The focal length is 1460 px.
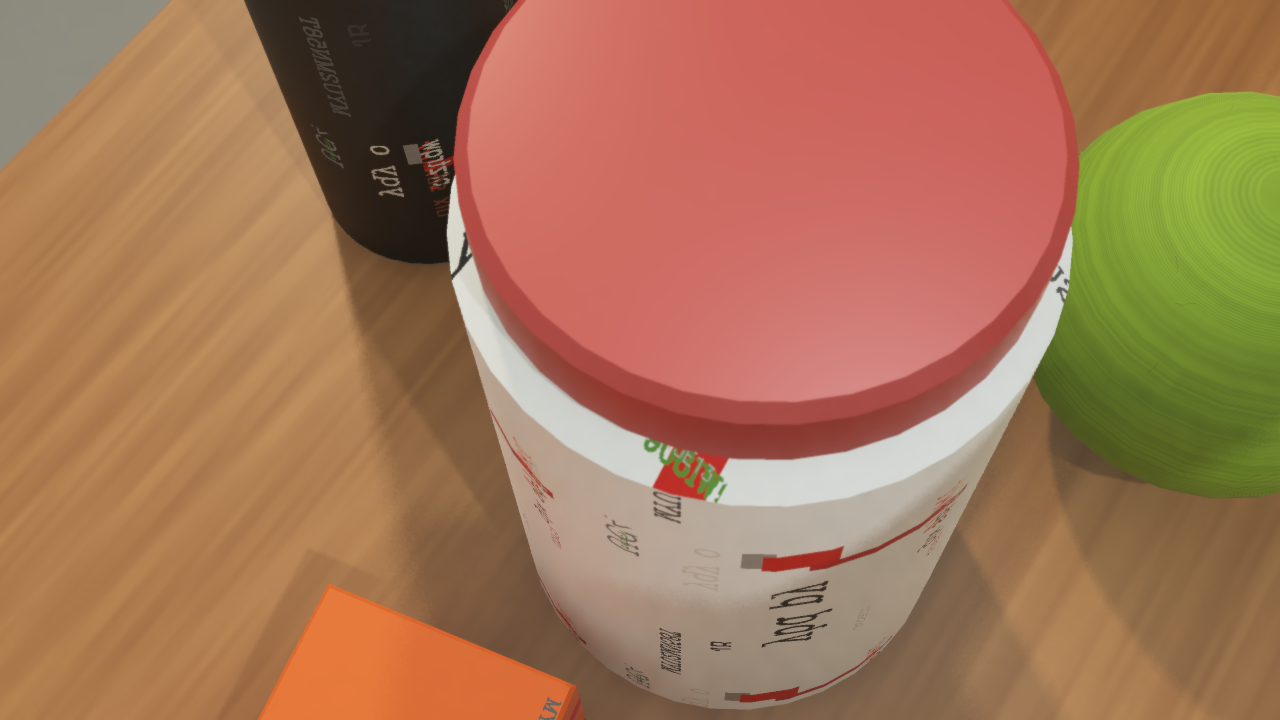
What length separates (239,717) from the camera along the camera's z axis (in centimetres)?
29.6

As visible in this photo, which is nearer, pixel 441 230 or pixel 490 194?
pixel 490 194

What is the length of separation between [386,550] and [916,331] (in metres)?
0.170

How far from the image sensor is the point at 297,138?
1.174 feet

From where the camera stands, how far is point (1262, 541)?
30.7 cm

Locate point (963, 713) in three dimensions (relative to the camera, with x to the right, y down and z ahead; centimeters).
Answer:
(6.5, 7.1, 29.3)

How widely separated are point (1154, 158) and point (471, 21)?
129 millimetres

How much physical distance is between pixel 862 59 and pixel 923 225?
2.6 centimetres

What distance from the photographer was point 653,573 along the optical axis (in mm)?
218

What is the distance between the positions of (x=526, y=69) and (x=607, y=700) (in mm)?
152

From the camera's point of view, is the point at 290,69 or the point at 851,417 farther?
the point at 290,69

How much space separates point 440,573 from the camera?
0.309 m

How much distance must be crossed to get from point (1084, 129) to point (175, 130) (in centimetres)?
22.2

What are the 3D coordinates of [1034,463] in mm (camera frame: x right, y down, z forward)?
(86, 22, 316)

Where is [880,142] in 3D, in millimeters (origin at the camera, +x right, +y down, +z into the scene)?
(30, -27, 183)

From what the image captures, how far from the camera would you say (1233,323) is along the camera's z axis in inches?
10.01

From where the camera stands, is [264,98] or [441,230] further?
[264,98]

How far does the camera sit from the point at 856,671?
291mm

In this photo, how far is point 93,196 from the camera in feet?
1.154

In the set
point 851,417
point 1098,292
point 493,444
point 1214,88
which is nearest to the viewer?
point 851,417

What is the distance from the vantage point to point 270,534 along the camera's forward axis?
0.313 m

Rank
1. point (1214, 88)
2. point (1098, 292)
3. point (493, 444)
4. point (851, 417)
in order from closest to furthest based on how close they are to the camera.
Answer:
point (851, 417) → point (1098, 292) → point (493, 444) → point (1214, 88)

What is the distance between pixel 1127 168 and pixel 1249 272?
3.1 cm
